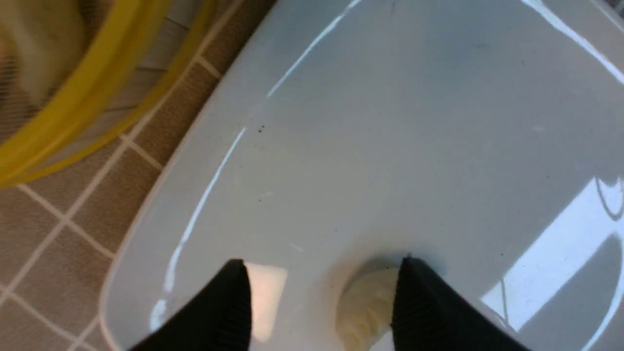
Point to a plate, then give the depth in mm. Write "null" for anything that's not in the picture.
(390, 121), 181 mm

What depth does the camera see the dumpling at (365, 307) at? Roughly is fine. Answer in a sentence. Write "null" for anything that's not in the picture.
The dumpling at (365, 307) lies at roughly 188 mm from the camera.

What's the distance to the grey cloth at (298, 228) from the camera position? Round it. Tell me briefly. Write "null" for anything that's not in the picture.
null

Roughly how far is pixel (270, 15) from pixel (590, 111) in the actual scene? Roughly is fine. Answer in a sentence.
In the real scene, pixel (270, 15) and pixel (590, 111) are separated by 137 mm, point to point.

